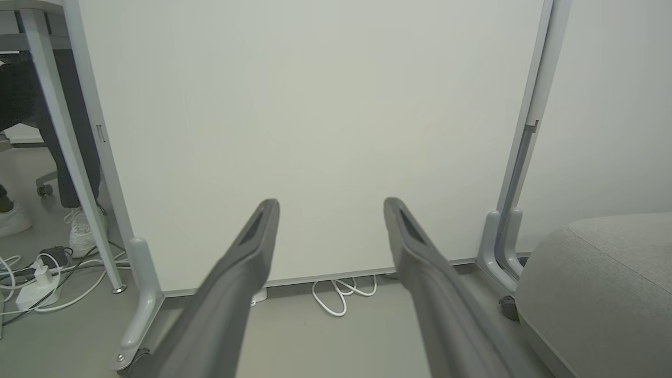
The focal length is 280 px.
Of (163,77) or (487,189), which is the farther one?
(487,189)

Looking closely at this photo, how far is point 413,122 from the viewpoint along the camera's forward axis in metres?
0.666

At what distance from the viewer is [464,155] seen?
0.724 m

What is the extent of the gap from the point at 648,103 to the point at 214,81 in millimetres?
1192

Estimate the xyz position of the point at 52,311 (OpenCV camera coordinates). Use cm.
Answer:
(-80.1, 34.9, 75.2)

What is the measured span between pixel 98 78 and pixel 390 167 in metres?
0.648

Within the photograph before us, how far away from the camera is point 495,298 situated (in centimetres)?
81.2

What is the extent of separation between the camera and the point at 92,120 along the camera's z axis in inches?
21.75

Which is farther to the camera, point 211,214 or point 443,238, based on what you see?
point 443,238

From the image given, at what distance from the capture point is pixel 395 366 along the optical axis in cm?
62.8

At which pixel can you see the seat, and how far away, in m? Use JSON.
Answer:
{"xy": [612, 286], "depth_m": 0.424}

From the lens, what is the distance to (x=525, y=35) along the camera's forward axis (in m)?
0.629

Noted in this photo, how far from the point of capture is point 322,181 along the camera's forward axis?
26.94 inches

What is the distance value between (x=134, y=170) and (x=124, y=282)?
0.494 m

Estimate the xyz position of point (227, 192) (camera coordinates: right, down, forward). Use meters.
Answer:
(-0.253, 0.009, 0.656)

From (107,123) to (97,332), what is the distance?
54.7cm

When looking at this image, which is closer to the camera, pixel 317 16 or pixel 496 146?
pixel 317 16

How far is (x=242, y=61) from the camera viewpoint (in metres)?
0.557
